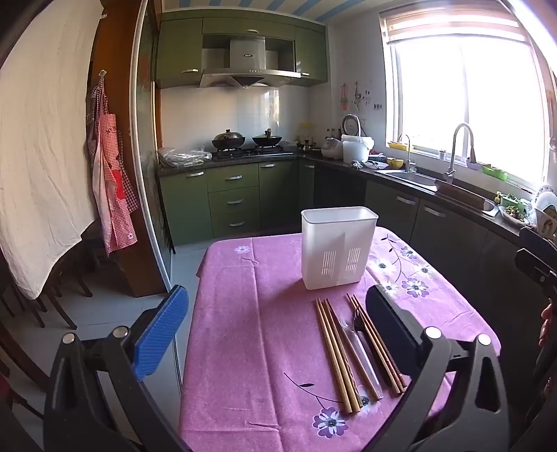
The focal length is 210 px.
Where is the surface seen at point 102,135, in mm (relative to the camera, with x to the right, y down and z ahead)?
(-932, -501, 783)

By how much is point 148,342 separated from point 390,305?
0.335ft

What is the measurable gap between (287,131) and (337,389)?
2.550m

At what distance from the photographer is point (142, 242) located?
1.135 metres

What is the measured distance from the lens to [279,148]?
2216 mm

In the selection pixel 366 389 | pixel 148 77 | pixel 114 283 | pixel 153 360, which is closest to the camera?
pixel 153 360

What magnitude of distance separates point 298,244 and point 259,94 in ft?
7.040

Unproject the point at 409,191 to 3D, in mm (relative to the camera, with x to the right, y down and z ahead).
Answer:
(687, -192, 942)

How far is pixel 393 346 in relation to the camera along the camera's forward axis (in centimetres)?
6.8

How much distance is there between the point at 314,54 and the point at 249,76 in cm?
78.8

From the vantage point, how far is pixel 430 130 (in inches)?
48.96

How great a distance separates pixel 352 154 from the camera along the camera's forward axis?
145.9cm

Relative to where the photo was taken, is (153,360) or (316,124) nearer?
(153,360)

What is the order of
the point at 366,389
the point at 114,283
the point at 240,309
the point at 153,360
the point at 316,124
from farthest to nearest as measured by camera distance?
the point at 316,124
the point at 114,283
the point at 240,309
the point at 366,389
the point at 153,360

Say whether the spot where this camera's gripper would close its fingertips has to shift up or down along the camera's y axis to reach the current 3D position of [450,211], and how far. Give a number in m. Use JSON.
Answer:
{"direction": "up", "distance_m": 0.109}

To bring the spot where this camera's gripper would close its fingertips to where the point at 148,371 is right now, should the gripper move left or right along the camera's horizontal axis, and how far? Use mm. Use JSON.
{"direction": "left", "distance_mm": 52}

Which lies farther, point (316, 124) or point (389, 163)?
point (316, 124)

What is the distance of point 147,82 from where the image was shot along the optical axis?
116.2cm

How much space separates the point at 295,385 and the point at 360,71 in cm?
231.3

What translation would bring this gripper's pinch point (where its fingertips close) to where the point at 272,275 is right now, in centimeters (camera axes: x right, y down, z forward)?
(-0.9, 7.3, 35.2)

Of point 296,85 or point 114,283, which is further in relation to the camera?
point 296,85

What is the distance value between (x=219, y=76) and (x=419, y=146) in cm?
184.2

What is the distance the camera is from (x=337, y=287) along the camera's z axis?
43.4 centimetres

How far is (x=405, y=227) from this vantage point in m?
1.011

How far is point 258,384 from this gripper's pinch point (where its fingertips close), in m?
0.222

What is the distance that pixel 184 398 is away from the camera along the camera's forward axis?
21.1 centimetres

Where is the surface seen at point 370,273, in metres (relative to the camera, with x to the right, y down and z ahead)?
(0.228, 0.108, 0.472)
